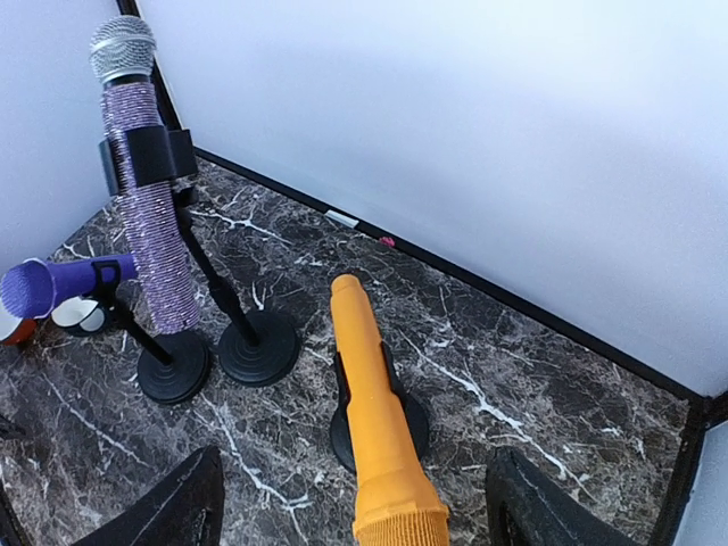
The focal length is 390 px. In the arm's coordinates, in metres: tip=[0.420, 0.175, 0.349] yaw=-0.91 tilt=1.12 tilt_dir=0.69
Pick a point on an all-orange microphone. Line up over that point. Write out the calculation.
All-orange microphone: pixel (400, 511)
Spot straight below the gripper: (366, 501)
Offset right in the picture ~ 0.016 m
Offset up in the picture ~ -0.006 m
Picture right, in the arm's axes = (cos(yaw), sin(yaw)) = (cos(-0.91), sin(-0.91)) = (0.614, -0.790)
Picture up, in the arm's axes = (-sin(yaw), cos(yaw)) = (0.790, 0.614)
Move = offset right * picture right + offset up * picture up = 0.016 * (0.614, -0.790) + (-0.006) * (0.790, 0.614) = (0.005, -0.016) m
New position = tip + move = (0.420, 0.175) + (0.005, -0.016) = (0.425, 0.159) m
Length of the move = sqrt(0.005**2 + (-0.016)**2) = 0.017 m
Lined up to begin with (within 0.02 m)? 0.017 < 0.02, so yes
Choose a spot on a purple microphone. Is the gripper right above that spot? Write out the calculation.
Purple microphone: pixel (36, 287)
Spot straight below the gripper: (366, 501)
Offset right in the picture ~ -0.248 m
Offset up in the picture ~ 0.118 m
Picture right, in the arm's axes = (cos(yaw), sin(yaw)) = (cos(-0.91), sin(-0.91)) = (0.614, -0.790)
Picture up, in the arm's axes = (-sin(yaw), cos(yaw)) = (0.790, 0.614)
Move = offset right * picture right + offset up * picture up = -0.248 * (0.614, -0.790) + 0.118 * (0.790, 0.614) = (-0.059, 0.268) m
New position = tip + move = (0.420, 0.175) + (-0.059, 0.268) = (0.361, 0.443) m
Length of the move = sqrt((-0.059)**2 + 0.268**2) = 0.274 m
Lined up (within 0.02 m)? 0.274 >= 0.02, so no
